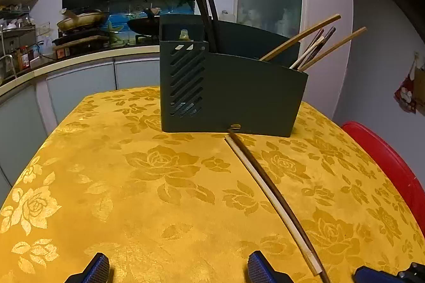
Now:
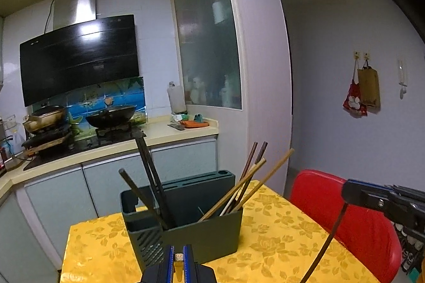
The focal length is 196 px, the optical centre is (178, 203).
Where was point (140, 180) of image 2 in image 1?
hidden
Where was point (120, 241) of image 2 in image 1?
[141, 103]
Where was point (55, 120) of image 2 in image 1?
[93, 21]
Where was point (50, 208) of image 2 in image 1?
[70, 103]
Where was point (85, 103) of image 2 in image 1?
[128, 14]
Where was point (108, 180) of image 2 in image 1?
[140, 80]
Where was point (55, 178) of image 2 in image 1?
[82, 71]
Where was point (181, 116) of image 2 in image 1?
hidden
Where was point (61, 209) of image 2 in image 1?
hidden
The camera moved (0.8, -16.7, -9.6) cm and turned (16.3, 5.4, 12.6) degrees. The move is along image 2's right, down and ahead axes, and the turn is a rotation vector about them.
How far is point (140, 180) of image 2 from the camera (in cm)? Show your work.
In image 1: hidden, so can't triangulate
Depth by eye ≈ 103.1 cm
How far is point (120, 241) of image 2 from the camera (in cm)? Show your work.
In image 1: (141, 103)
Lens distortion: too large to triangulate
Depth by eye ≈ 46.8 cm
